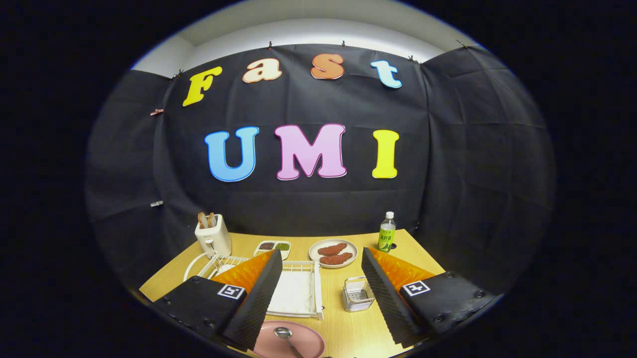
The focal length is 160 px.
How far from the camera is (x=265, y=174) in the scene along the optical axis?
78.1cm

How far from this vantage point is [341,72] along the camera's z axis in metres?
0.709

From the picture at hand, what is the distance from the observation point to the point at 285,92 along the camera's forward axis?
0.706m

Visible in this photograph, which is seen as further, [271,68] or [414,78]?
[414,78]

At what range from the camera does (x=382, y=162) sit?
2.739 ft

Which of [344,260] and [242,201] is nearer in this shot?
[344,260]

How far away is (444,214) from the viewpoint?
0.779 meters

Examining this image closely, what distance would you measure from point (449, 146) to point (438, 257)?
0.814 metres

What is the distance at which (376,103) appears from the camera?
76.5 centimetres

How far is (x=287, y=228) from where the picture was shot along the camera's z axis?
850 mm

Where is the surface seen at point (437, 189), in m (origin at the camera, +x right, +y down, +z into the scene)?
(0.712, 0.029, 0.833)

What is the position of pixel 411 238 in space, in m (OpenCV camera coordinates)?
(0.437, 0.299, 0.680)

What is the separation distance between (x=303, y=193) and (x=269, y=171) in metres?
0.213

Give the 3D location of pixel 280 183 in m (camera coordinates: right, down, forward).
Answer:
(-0.211, -0.014, 0.797)

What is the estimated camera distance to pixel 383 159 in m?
0.832

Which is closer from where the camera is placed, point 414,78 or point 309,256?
point 309,256

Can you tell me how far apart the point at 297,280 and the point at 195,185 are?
0.808m

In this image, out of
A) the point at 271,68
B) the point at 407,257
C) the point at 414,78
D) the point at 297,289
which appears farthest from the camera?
the point at 414,78

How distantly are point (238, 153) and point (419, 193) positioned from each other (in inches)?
42.90

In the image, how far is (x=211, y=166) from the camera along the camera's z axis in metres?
0.734

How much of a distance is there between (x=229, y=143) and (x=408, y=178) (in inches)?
40.38

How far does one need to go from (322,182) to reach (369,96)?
61.4 cm

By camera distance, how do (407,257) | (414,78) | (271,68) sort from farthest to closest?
(414,78)
(271,68)
(407,257)
